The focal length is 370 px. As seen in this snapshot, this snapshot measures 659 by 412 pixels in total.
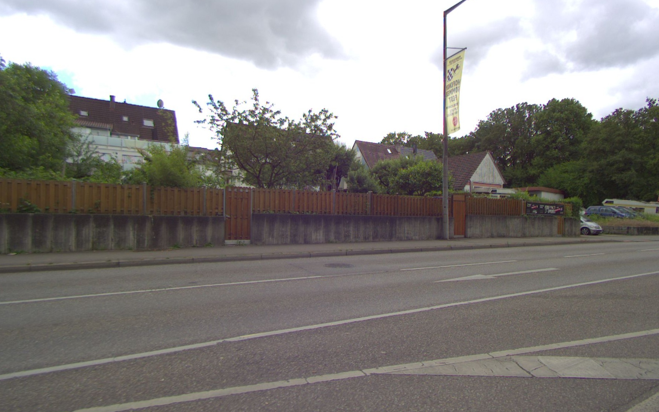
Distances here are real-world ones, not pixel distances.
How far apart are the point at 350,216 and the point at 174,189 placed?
23.3ft

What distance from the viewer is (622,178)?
48.1m

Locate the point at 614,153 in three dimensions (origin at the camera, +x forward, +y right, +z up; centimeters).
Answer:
(4936, 3807, 666)

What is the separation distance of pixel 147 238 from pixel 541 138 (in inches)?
2607

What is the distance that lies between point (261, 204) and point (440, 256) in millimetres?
6732

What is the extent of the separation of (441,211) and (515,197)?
7048mm

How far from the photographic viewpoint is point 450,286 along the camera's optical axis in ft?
24.2

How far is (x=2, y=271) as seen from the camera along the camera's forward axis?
766 cm

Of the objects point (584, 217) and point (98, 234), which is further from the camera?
point (584, 217)

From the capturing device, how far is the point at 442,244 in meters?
14.7

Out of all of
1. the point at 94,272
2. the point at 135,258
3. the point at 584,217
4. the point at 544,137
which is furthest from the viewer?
the point at 544,137

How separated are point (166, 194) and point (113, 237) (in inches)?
79.0

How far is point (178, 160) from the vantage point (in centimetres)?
1305

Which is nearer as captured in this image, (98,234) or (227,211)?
(98,234)

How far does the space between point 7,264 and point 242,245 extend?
6.23 metres

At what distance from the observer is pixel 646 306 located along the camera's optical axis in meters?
5.99

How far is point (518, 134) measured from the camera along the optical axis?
64.9 meters

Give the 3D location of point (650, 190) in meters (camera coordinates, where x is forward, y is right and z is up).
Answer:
(46.87, 40.79, 1.85)

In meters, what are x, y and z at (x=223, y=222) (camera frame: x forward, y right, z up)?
(13.16, -3.78, -0.58)

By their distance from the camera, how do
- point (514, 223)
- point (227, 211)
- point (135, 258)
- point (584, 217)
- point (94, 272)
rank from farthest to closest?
1. point (584, 217)
2. point (514, 223)
3. point (227, 211)
4. point (135, 258)
5. point (94, 272)

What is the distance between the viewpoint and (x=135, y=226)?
38.0ft

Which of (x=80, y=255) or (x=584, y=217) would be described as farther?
(x=584, y=217)

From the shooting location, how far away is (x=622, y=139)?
52.0m
